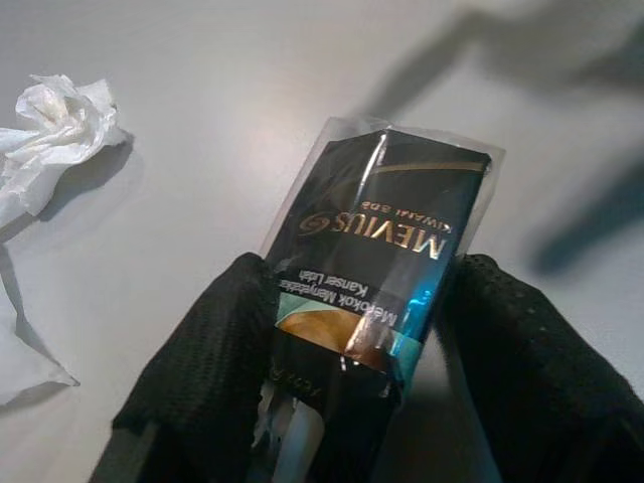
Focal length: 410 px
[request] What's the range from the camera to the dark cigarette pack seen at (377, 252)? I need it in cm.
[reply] It's roughly 9.1 centimeters from the lens.
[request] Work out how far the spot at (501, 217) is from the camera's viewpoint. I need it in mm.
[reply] It's about 114 millimeters away.
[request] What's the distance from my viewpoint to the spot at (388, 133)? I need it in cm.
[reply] Estimated at 10.9 centimeters.
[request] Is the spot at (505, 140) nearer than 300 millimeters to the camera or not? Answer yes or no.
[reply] yes
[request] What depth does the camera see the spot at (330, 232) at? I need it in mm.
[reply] Approximately 98 millimeters.
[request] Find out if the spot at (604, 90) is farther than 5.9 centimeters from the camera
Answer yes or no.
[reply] yes
